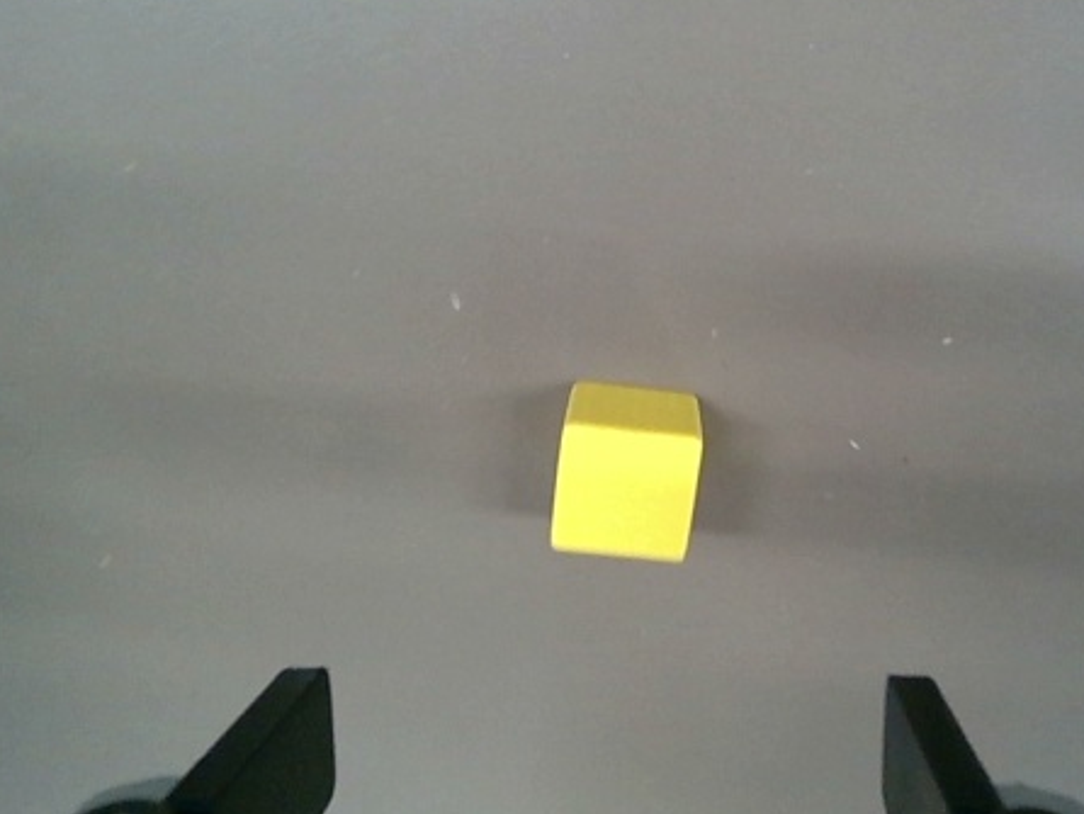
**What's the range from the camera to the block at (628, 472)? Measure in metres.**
0.335 metres

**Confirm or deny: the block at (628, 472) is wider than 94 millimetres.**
No

